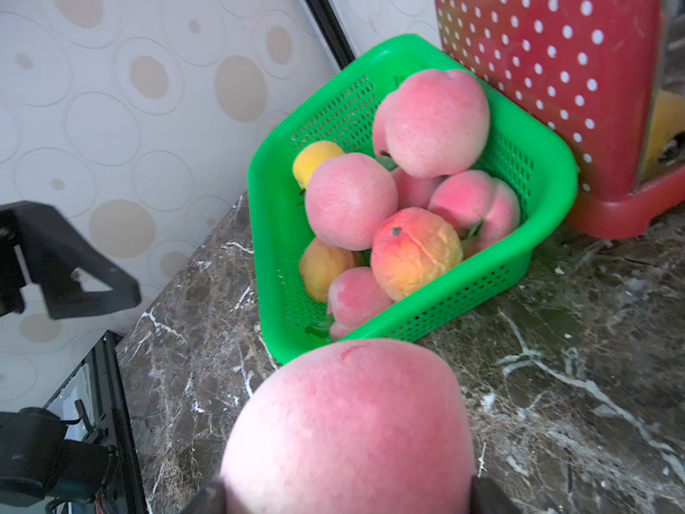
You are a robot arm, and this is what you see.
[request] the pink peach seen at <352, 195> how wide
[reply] Around 0.070 m, I'd say.
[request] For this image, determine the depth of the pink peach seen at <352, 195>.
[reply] The depth is 0.278 m.
